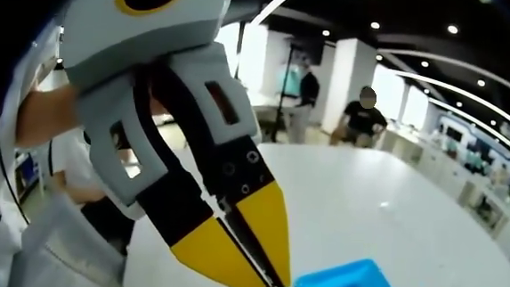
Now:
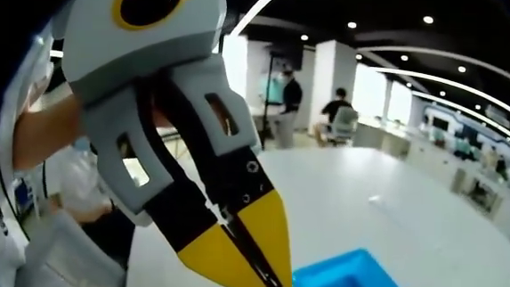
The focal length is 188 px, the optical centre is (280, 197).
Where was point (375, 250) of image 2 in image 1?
[381, 260]
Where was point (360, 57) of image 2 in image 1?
[380, 58]
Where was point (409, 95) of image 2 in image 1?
[426, 102]
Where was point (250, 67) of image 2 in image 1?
[269, 57]
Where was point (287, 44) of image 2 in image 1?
[308, 37]
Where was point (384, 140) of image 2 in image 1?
[397, 144]
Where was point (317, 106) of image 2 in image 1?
[333, 102]
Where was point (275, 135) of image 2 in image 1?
[288, 128]
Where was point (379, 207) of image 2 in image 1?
[388, 215]
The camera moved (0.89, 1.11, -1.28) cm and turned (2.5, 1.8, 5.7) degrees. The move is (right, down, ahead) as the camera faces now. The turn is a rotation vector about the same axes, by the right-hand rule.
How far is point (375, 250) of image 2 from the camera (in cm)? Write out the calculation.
Match in image 1: (381, 260)
Lens distortion: too large to triangulate
Depth by eye ≈ 32.8 cm
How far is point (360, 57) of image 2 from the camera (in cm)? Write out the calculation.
Match in image 1: (380, 58)
Lens distortion: too large to triangulate
Depth by eye ≈ 305.1 cm
